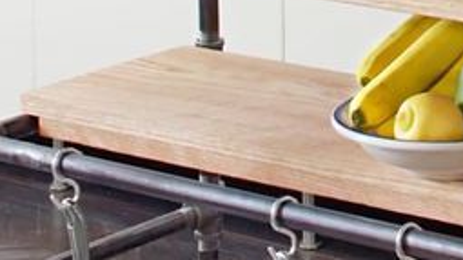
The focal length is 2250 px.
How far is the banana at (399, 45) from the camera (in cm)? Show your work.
Edges: (356, 79), (427, 16)
Physical size ≈ 10.2 cm
Apparent size = sqrt((427 - 356)^2 + (79 - 16)^2) = 95 px
Depth = focal length * physical size / apparent size = 2250 * 10.2 / 95 = 241.6 cm
